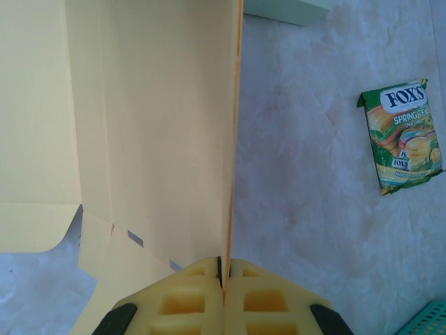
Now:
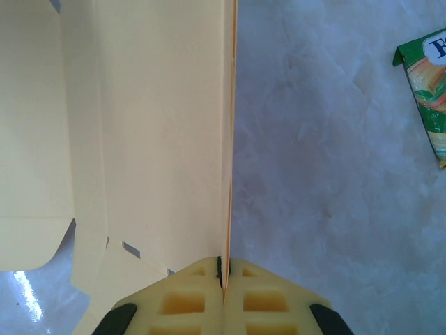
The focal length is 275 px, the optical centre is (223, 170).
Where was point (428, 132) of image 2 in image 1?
[376, 165]
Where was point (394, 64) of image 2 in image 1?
[358, 106]
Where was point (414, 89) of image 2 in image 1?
[370, 129]
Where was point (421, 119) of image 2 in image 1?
[373, 153]
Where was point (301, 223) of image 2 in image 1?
[271, 226]
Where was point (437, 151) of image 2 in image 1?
[381, 180]
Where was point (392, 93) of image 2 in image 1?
[354, 129]
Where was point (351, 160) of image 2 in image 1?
[316, 179]
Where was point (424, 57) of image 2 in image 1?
[380, 105]
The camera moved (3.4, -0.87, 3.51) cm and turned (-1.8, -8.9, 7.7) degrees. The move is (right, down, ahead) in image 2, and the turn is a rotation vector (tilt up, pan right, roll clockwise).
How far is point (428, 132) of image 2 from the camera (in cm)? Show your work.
In image 1: (376, 165)
Lens distortion: small
Without the rotation = (376, 165) rotated by (1.8, 8.9, -7.7) degrees = (435, 130)
Disparity in x = 435 - 428 = 7 px, too small to triangulate
Depth ≈ 30.2 cm
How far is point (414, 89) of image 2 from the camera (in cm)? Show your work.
In image 1: (370, 129)
Lens distortion: small
Without the rotation = (370, 129) rotated by (1.8, 8.9, -7.7) degrees = (423, 91)
Disparity in x = 423 - 414 = 9 px, too small to triangulate
Depth ≈ 29.4 cm
